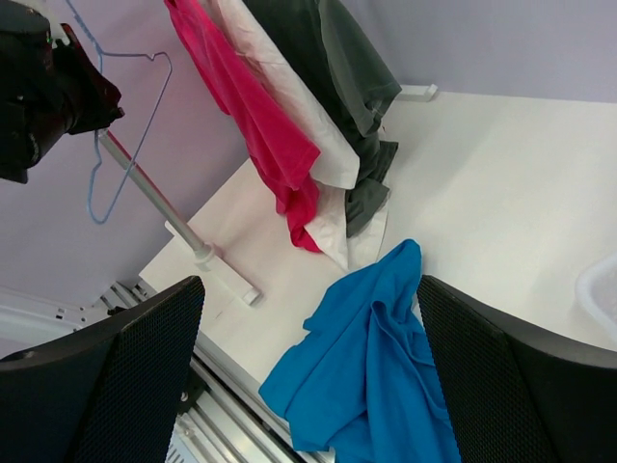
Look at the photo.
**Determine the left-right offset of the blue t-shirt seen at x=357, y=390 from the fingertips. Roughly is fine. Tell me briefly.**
Approximately 2 in to the right.

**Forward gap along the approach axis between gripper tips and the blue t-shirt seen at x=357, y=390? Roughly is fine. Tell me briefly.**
Something like 3 in.

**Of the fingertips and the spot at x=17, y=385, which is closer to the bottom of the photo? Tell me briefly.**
The spot at x=17, y=385 is closer to the bottom edge than the fingertips.

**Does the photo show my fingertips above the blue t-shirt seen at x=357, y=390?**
Yes.

